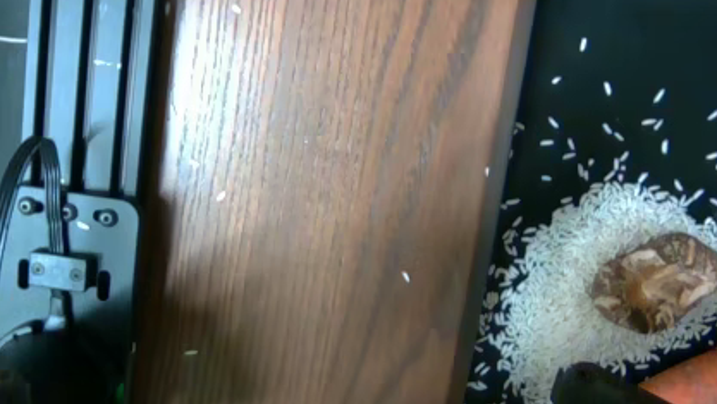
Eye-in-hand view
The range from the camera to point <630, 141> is 11.8 inches.
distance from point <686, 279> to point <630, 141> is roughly 2.9 inches
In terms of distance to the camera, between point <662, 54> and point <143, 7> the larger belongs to point <662, 54>.
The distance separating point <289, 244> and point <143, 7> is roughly 5.4 inches.
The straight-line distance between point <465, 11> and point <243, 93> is 4.6 inches.
